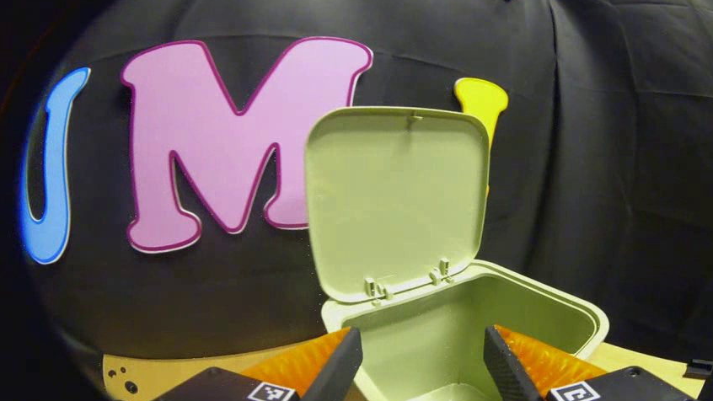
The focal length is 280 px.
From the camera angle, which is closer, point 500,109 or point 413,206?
point 413,206

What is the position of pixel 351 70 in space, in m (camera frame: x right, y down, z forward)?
(-0.018, -0.210, 0.346)

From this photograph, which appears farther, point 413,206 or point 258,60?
point 258,60

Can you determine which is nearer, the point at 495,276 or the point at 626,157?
the point at 495,276

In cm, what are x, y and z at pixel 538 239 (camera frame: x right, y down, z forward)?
(54.8, 13.6, 67.9)

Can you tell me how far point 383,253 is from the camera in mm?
250

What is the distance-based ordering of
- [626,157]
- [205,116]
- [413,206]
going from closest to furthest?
[413,206] < [205,116] < [626,157]

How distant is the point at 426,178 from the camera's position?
9.77 inches

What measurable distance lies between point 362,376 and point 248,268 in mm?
266

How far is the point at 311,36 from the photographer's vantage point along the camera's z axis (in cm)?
31.0

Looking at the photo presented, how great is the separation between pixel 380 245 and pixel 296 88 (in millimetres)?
252

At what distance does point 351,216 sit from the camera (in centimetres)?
23.0

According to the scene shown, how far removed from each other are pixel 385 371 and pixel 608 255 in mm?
757

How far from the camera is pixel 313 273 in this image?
0.401m

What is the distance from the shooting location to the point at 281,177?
353mm

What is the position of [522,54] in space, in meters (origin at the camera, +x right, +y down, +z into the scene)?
(0.365, -0.412, 0.466)

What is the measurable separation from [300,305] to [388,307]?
0.214 m

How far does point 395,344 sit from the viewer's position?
0.278 m

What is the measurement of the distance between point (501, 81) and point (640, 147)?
1.624 ft

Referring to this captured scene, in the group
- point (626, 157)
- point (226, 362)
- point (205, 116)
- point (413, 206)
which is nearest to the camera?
point (413, 206)

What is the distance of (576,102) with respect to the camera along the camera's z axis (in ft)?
1.765

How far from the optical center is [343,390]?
100 mm

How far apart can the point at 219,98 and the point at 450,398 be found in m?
0.586
